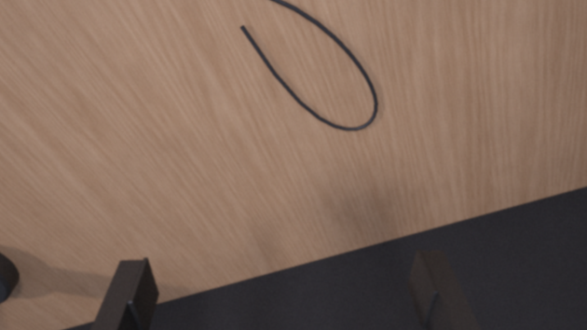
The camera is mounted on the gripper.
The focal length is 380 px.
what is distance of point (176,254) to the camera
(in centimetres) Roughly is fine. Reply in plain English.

Its depth is about 39 cm.

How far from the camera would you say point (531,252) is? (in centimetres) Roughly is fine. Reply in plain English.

It's 33 cm away.

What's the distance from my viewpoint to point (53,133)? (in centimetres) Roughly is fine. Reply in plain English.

Around 30 cm.

